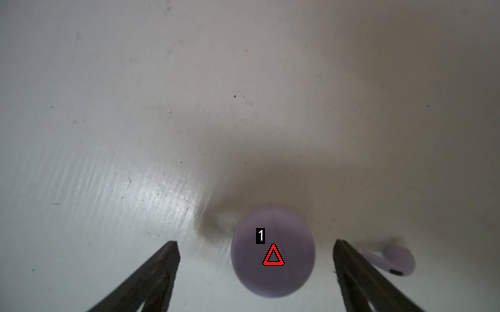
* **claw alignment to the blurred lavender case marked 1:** 0.011 m right / 0.006 m down.
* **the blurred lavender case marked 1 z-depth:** 0.099 m.
